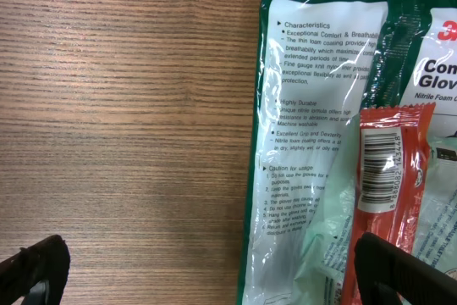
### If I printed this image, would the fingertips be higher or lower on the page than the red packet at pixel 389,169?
The fingertips are lower in the image.

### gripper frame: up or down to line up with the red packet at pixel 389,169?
Move up.

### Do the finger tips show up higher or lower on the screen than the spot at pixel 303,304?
The finger tips are higher in the picture.

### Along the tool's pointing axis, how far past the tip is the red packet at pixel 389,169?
Still 17 millimetres.

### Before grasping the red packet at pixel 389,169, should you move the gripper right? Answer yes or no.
Yes

